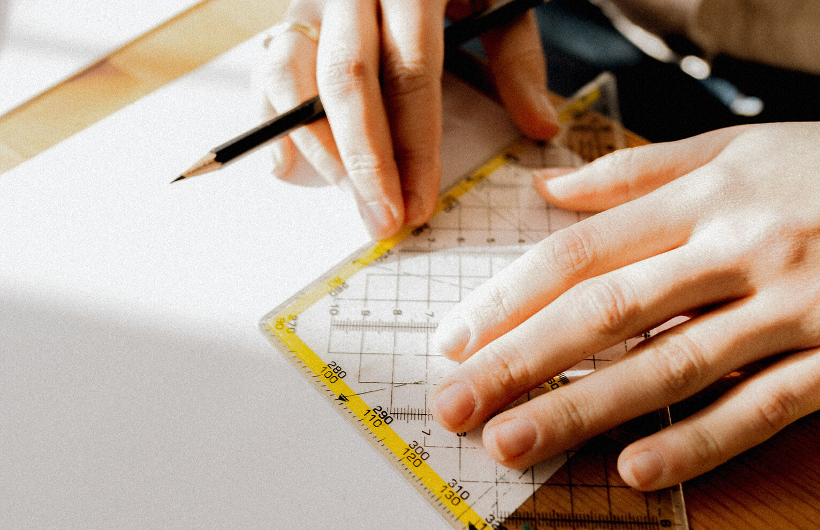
The real-world width of the wooden pencil shaft at (271,129) is close to 0.6 centimeters.
The estimated depth of the wooden pencil shaft at (271,129) from the camera is 21.7 centimeters.
